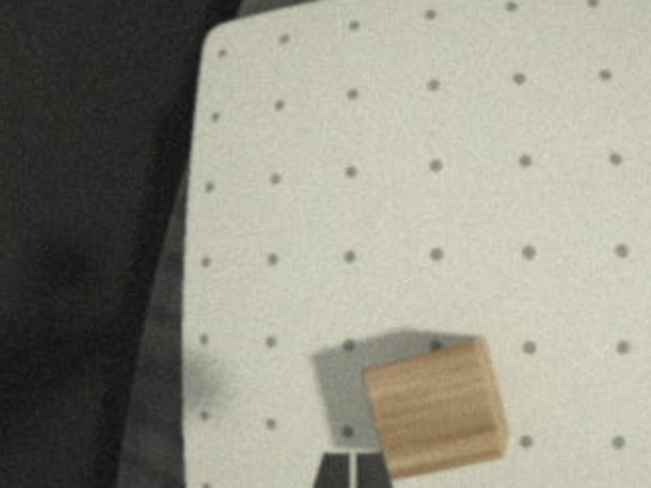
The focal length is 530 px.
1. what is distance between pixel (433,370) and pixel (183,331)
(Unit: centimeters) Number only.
17.3
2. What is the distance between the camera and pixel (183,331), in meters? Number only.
0.317
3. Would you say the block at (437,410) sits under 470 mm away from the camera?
yes
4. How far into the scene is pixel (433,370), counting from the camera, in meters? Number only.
0.206
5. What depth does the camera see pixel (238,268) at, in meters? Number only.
0.307
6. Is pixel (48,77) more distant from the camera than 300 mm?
yes
